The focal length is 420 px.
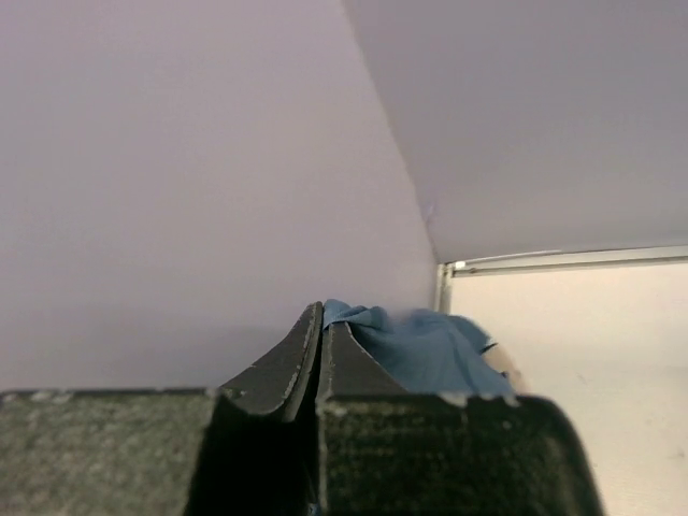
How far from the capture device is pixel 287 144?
34.1 centimetres

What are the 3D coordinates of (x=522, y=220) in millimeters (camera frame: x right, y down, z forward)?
(289, -67, 672)

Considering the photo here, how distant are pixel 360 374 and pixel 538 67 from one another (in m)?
0.508

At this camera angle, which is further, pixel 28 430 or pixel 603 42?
pixel 603 42

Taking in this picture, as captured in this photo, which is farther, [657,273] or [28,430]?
[657,273]

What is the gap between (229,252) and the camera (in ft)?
0.888

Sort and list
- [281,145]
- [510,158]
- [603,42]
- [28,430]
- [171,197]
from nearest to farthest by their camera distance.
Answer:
[28,430], [171,197], [281,145], [603,42], [510,158]

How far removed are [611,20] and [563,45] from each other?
0.045 m

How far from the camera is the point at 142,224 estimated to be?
0.699 feet

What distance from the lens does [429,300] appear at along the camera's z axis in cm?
72.3

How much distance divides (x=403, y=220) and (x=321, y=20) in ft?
0.935

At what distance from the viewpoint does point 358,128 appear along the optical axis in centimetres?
47.7

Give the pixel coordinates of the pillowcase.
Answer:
(419, 346)

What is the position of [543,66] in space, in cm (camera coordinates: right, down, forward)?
(22.7, -22.2, 47.1)

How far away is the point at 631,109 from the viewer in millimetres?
493

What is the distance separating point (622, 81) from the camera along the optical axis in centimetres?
46.9

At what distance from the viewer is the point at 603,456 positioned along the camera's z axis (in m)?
0.531

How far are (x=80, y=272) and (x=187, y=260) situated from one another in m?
0.063
